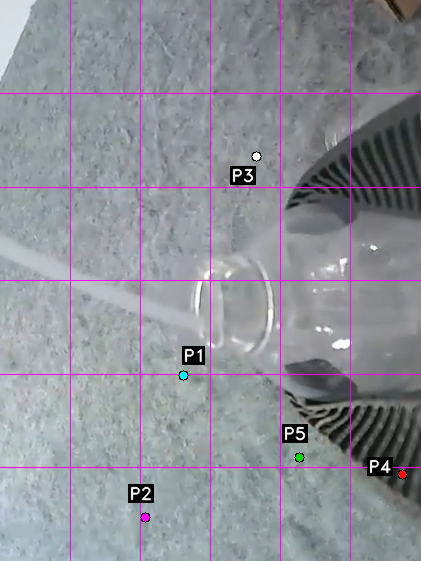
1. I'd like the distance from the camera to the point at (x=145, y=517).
About 27.5 cm
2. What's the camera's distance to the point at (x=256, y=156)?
About 24.0 cm
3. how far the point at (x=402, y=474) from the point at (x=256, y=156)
About 18.3 cm
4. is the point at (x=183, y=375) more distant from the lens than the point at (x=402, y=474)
Yes
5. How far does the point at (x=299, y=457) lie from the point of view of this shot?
About 22.6 cm
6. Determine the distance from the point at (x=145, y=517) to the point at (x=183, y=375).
About 8.8 cm
